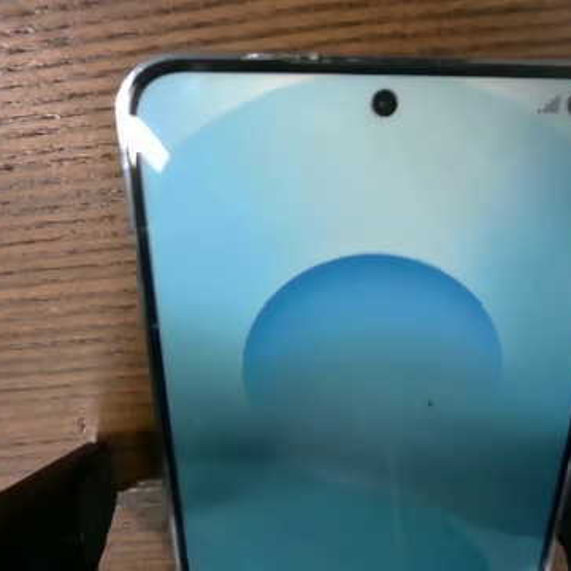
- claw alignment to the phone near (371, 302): right by 0.6 cm, up by 3.6 cm
